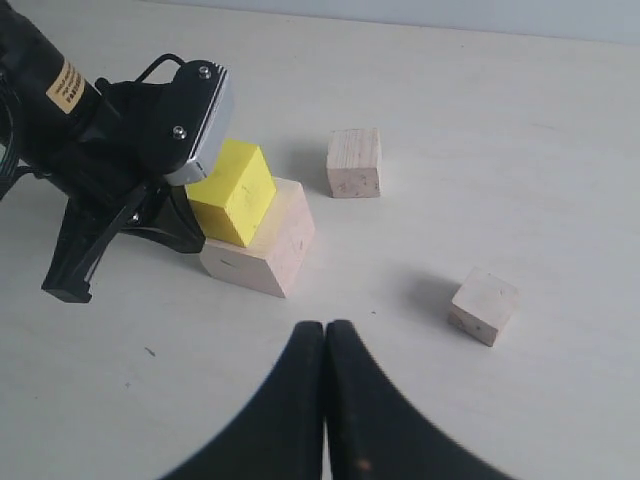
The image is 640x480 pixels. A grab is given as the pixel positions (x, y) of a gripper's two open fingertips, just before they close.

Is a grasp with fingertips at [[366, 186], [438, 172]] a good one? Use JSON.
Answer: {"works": false, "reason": "finger_hits_object"}

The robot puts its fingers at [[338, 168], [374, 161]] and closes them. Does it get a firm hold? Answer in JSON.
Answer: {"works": false, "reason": "too_narrow"}

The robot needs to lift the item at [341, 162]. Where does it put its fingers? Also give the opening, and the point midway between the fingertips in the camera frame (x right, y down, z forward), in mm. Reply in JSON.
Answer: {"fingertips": [[322, 168], [391, 166]], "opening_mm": 71, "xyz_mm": [39, -54, 503]}

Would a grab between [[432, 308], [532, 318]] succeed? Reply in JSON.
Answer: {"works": true}

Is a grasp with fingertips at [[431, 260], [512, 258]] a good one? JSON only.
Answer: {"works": false, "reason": "misses"}

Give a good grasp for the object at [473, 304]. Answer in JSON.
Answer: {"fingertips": [[448, 293], [520, 334]]}

